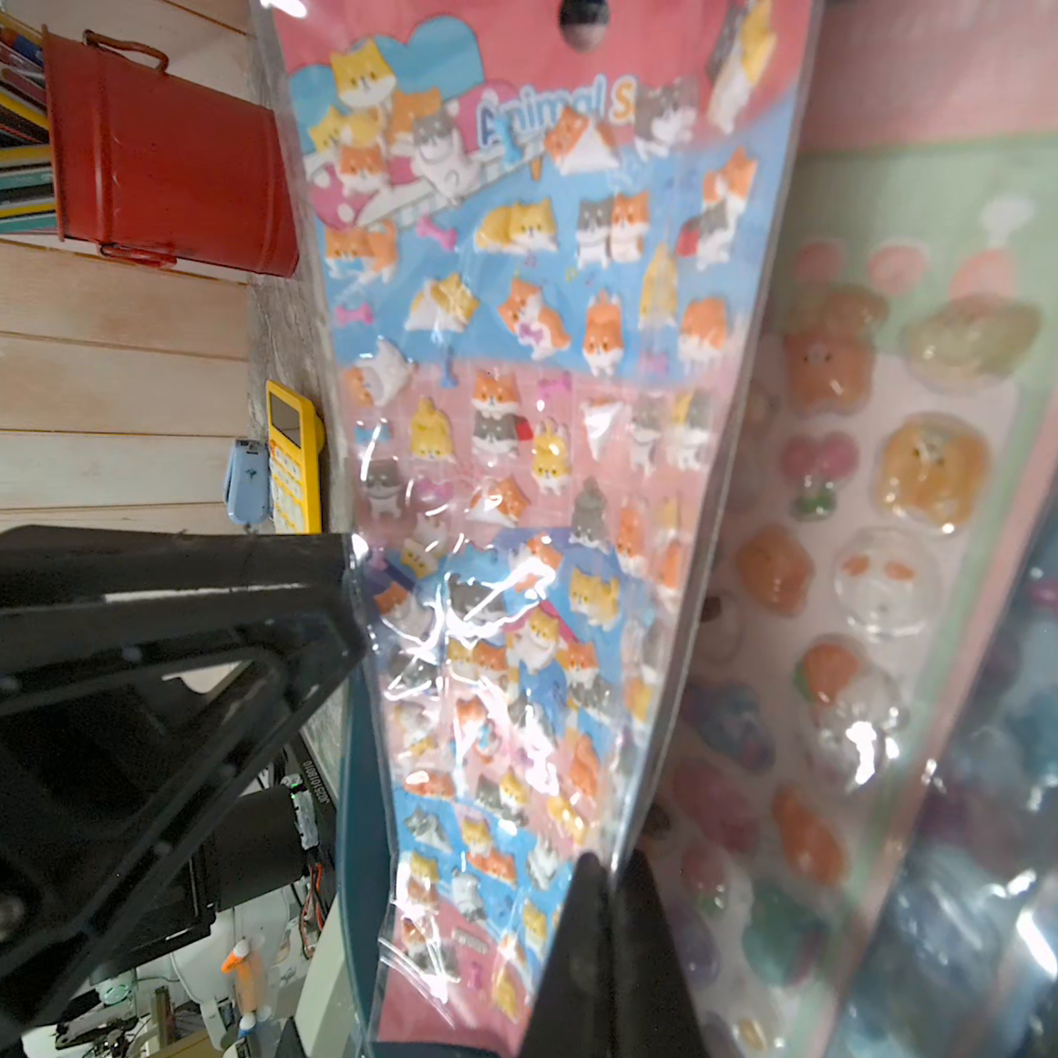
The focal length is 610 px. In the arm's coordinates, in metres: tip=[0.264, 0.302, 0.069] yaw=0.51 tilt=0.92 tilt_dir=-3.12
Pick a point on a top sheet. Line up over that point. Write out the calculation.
Top sheet: pixel (533, 378)
Going straight down, the gripper lands at: (705, 840)
Offset right in the picture ≈ -0.026 m
Offset up in the picture ≈ 0.076 m
Picture right, in the arm's axes = (cos(yaw), sin(yaw)) = (cos(0.51), sin(0.51)) = (0.873, 0.488)
Picture up, in the arm's axes = (-sin(yaw), cos(yaw)) = (-0.488, 0.873)
Move = offset right × picture right + offset up × picture up = -0.026 × (0.873, 0.488) + 0.076 × (-0.488, 0.873) = (-0.060, 0.054) m
New position = tip + move = (0.264, 0.302) + (-0.060, 0.054) = (0.204, 0.356) m
Length of the move = √((-0.060)² + 0.054²) = 0.081 m
Lined up already (within 0.02 m)? 0.081 ≥ 0.02, so no
